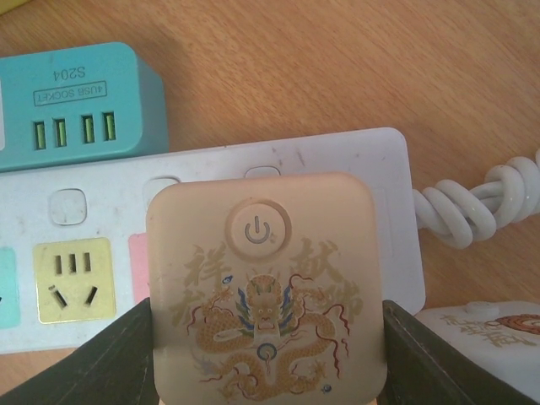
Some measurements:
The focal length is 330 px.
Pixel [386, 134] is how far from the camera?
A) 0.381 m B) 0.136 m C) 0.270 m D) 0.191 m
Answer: B
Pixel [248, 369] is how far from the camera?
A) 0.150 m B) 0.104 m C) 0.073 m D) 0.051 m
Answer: C
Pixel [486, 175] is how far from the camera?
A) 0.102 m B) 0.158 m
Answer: B
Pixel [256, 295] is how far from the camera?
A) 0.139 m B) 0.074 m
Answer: B
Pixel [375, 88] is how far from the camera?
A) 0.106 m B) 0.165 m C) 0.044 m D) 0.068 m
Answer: B
